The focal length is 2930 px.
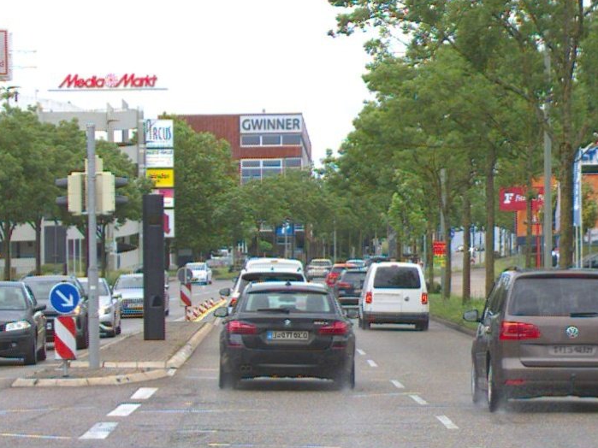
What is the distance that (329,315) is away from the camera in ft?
127

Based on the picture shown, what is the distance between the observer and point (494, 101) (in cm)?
6891

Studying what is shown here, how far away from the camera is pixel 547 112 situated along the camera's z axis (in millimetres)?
69685

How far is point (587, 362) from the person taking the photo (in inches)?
1236

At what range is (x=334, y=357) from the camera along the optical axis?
127 feet

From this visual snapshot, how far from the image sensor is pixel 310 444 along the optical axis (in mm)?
25348

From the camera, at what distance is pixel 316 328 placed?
38.4m

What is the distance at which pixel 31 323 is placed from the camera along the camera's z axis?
49.7 meters
